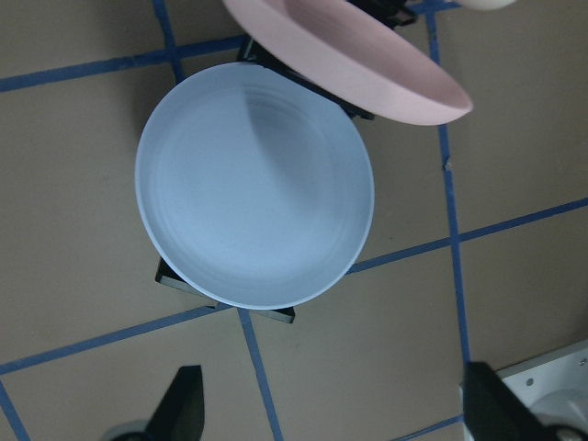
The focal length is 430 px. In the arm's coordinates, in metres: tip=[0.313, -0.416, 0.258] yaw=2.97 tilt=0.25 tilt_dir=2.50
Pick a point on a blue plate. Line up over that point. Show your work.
Blue plate: pixel (254, 197)
Spot straight below the gripper: (254, 231)
Gap right in the image ~ 0.003 m
Gap up in the image ~ 0.029 m
Image right, in the arm's axes = (cos(yaw), sin(yaw)) = (cos(2.97), sin(2.97)) = (-0.985, 0.171)
Image up, in the arm's axes = (-sin(yaw), cos(yaw)) = (-0.171, -0.985)
Move = gap right * image right + gap up * image up = 0.003 * (-0.985, 0.171) + 0.029 * (-0.171, -0.985) = (-0.008, -0.028) m
New position = tip + move = (0.313, -0.416) + (-0.008, -0.028) = (0.305, -0.444) m
Length of the move = sqrt((-0.008)**2 + (-0.028)**2) = 0.029 m
Lined up to begin with (within 0.02 m)? 0.029 >= 0.02, so no
